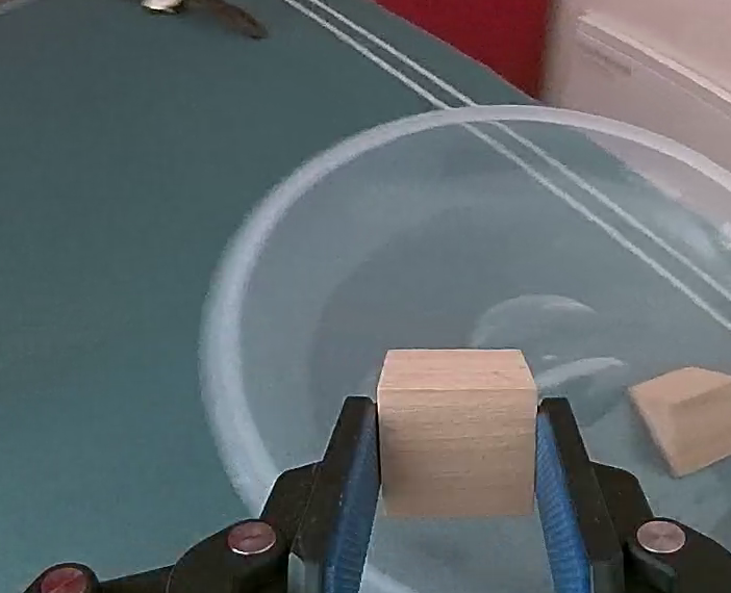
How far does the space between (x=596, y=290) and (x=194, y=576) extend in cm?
21.1

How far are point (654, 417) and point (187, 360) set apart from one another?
16.5 centimetres

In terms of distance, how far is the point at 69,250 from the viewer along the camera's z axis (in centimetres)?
27.1

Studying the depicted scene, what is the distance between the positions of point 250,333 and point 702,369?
0.164 metres

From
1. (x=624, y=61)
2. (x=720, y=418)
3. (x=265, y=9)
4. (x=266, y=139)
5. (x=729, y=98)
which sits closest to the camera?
(x=720, y=418)

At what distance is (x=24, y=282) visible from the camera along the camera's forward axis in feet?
0.851

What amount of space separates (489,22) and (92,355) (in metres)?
0.803

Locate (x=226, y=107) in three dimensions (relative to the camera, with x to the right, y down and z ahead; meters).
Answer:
(-0.079, -0.103, 0.341)

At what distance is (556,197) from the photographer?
0.917 ft

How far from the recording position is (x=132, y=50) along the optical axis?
1.290ft

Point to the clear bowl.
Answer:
(273, 247)

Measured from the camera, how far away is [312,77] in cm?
35.8

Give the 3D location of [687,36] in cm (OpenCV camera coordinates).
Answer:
(42.6, -34.9, 73.3)

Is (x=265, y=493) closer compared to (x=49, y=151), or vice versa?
(x=265, y=493)

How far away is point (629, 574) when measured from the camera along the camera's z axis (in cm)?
7.2

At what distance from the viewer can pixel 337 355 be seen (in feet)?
0.741

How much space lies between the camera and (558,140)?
0.271 meters

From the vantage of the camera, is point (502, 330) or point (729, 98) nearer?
point (502, 330)
